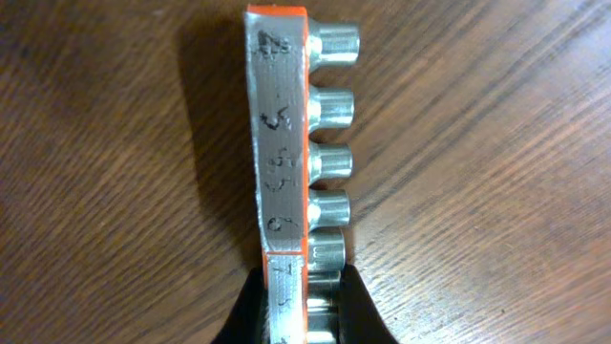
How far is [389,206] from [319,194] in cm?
2.2

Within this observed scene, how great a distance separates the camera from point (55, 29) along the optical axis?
70 mm

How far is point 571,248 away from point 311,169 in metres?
0.083

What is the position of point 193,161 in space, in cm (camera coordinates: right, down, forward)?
(-3.0, -0.3, 8.3)

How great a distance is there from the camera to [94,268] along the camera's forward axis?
0.333 feet

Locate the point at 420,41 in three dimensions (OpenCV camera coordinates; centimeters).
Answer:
(2.5, -2.9, 6.9)

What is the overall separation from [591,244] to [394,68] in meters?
0.080

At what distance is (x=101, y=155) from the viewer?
0.084 m

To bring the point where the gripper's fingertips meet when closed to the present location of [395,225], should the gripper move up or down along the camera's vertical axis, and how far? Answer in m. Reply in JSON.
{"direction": "up", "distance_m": 0.018}

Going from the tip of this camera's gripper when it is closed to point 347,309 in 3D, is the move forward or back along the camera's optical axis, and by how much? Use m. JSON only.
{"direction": "back", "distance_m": 0.023}

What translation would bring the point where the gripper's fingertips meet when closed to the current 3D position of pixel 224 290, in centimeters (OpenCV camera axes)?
(-2.6, 0.5, 0.8)

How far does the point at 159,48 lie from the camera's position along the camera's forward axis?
0.071 metres

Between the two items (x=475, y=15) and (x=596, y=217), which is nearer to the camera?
(x=475, y=15)

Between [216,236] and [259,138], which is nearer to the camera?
[259,138]

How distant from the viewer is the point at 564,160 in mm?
79

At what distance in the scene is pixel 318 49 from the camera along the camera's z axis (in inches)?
2.52

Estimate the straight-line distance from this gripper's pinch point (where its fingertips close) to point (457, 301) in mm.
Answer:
52

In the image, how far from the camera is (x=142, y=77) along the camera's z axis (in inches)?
2.93

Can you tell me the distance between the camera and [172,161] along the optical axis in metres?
0.084

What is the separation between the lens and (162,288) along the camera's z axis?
0.342 feet

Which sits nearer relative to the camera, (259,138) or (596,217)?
(259,138)

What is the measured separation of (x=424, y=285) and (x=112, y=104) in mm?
104

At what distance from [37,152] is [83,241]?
30mm

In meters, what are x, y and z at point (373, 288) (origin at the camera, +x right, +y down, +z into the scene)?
(0.022, 0.037, 0.101)

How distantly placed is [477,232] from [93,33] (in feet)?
0.368
